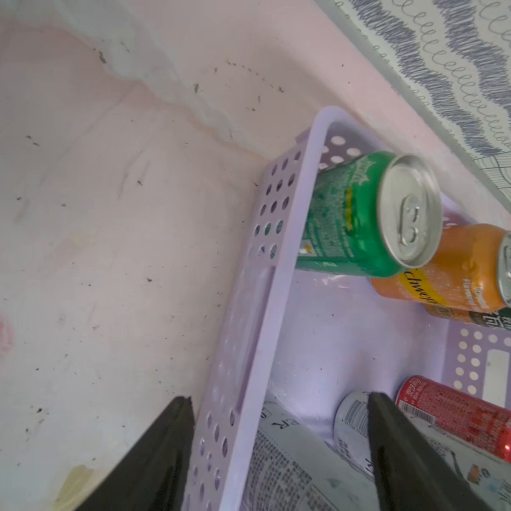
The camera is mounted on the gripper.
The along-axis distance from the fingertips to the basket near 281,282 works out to 5.9 cm.
